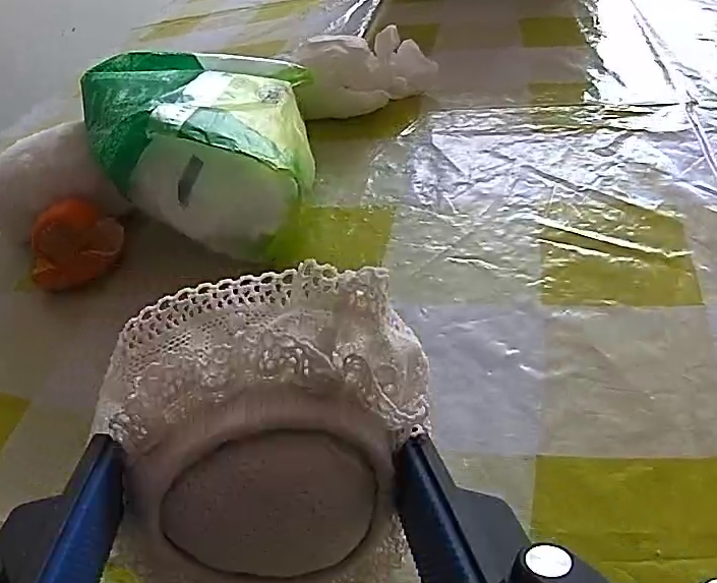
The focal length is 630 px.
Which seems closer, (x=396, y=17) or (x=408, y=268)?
(x=408, y=268)

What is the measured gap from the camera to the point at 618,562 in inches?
5.08

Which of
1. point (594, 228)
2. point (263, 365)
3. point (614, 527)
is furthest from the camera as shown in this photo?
point (594, 228)

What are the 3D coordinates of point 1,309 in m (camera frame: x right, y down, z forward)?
(-0.158, 0.009, 0.247)

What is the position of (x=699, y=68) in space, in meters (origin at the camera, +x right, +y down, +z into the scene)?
(0.197, -0.122, 0.300)

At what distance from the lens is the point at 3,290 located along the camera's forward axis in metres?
0.257

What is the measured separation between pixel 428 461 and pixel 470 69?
0.284 m

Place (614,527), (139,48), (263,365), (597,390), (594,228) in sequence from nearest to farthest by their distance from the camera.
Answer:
(263,365) → (614,527) → (597,390) → (594,228) → (139,48)

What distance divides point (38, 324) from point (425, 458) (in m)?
0.193

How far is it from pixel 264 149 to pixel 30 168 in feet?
0.396

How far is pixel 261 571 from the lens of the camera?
112 millimetres

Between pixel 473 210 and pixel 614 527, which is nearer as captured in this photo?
pixel 614 527

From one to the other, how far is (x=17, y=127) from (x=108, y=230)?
258mm

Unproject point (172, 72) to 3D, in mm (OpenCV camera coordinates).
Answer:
(-81, -99, 260)

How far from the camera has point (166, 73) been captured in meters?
0.260

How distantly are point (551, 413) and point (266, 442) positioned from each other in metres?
0.093

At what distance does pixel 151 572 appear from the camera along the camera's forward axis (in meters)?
0.111

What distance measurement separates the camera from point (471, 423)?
0.167 m

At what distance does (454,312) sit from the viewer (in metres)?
0.200

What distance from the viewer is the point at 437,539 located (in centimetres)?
9.0

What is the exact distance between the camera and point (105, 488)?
0.097m

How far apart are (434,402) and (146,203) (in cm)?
13.1
